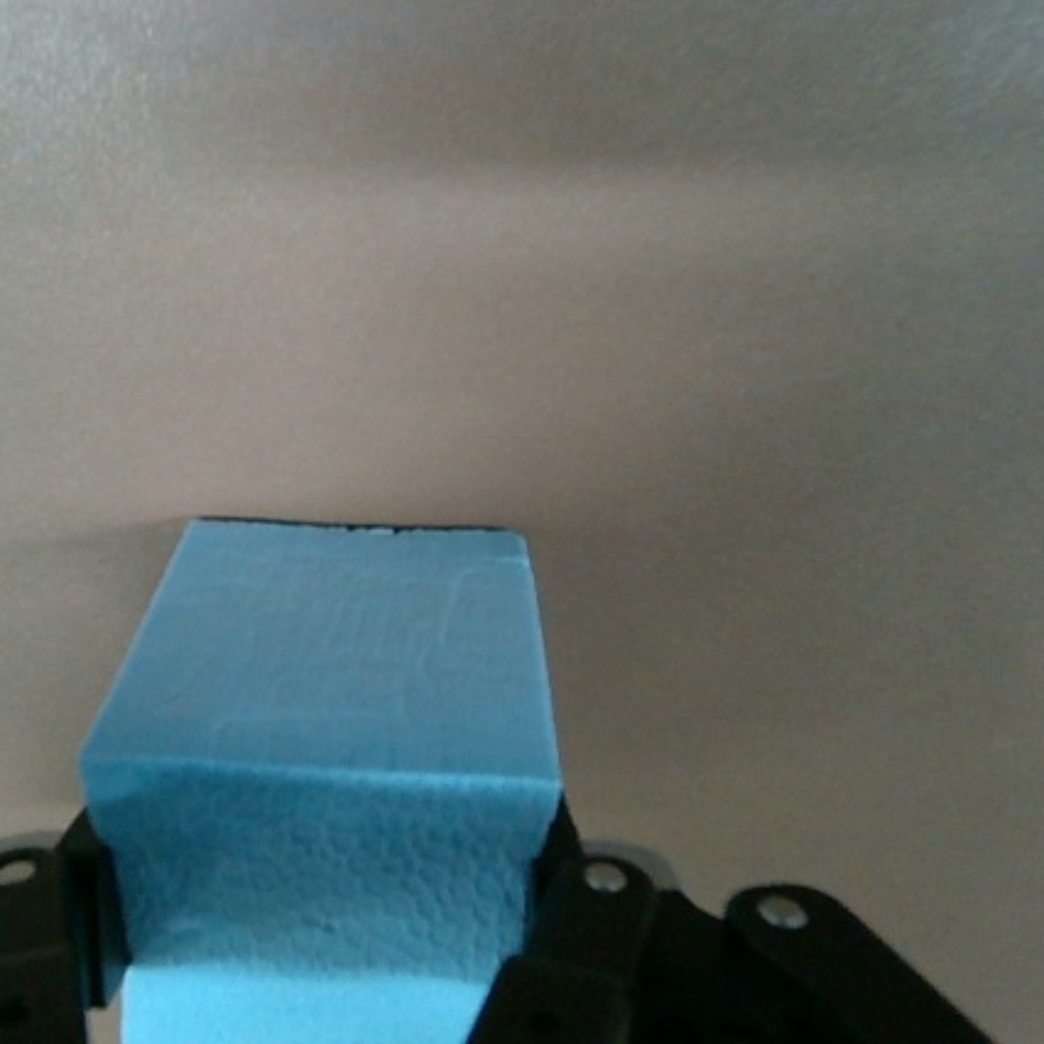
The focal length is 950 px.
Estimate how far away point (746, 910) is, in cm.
10.8
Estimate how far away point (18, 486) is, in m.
0.162
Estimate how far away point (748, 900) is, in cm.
11.0
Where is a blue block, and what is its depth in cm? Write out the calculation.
Position in the image: (322, 756)
Edge pixels: (84, 783), (559, 783)
Span in the image = 559 - 84 = 475 px
Physical span: about 5.7 cm
Depth = focal length * physical span / span in the image = 950 * 5.7 / 475 = 11.4 cm
